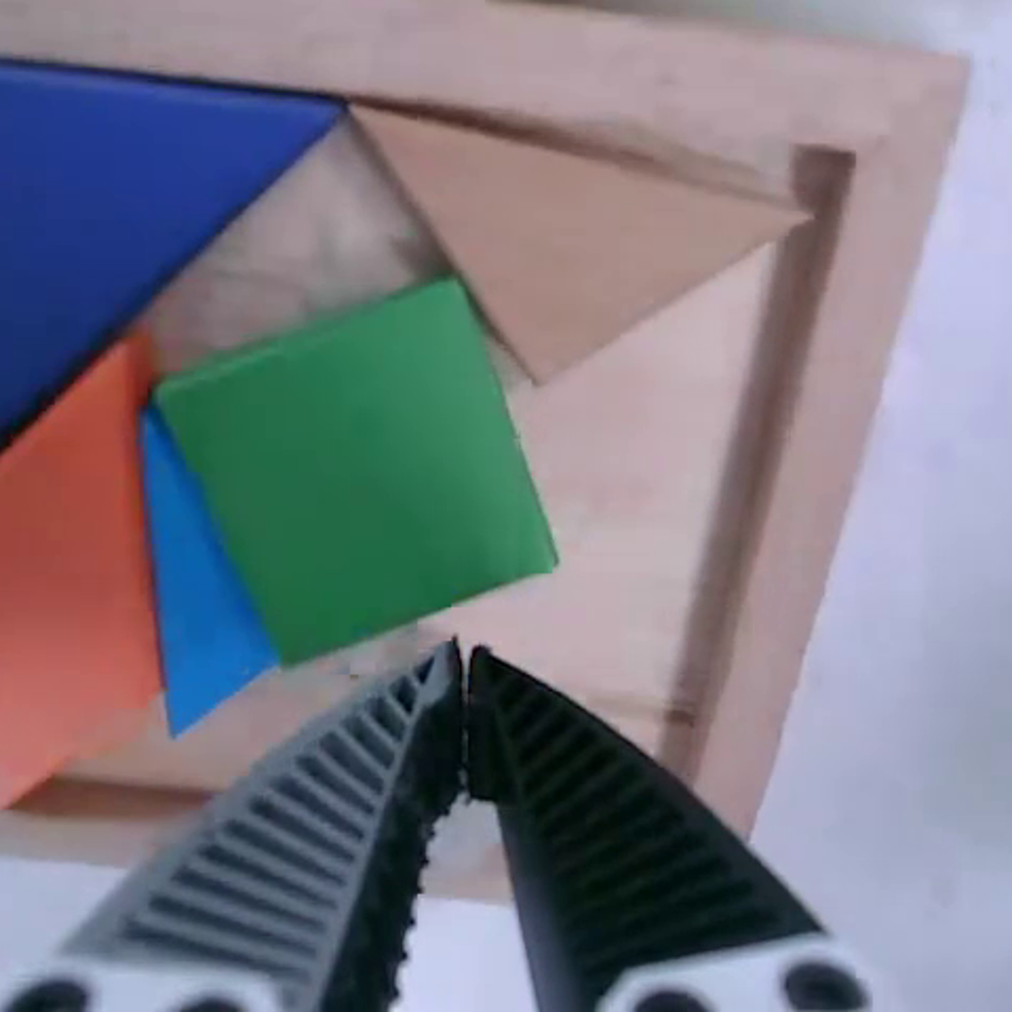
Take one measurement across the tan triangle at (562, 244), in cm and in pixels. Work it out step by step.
Actual size ≈ 2.4 cm
Edges: (531, 379), (583, 155)
Size in the image = √((583 - 531)² + (379 - 155)²) = 230 px
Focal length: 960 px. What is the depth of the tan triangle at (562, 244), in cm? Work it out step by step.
Depth = focal length × actual size / size in the image = 960 × 2.4 / 230 = 10.0 cm
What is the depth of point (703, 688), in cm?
13.4
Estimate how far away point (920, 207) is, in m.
0.099
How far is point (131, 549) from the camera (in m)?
0.118
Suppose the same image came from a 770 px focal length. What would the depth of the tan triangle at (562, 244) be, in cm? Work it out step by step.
Depth = focal length × actual size / size in the image = 770 × 2.4 / 230 = 8.0 cm
